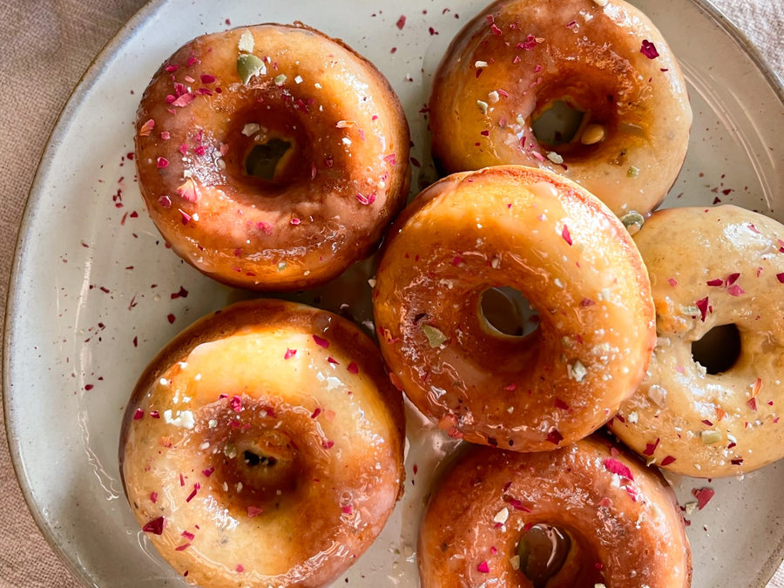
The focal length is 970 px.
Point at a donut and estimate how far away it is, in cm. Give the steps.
Position in the image: (544, 273)
Opposite edges: (424, 192), (602, 424)
Size in the image = sqrt((602 - 424)**2 + (424 - 192)**2) = 292 px
Physical size ~ 8.0 cm
Depth = focal length * physical size / size in the image = 970 * 8.0 / 292 = 26.6 cm
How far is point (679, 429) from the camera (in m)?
0.29
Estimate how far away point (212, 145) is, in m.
0.28
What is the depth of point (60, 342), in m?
0.32
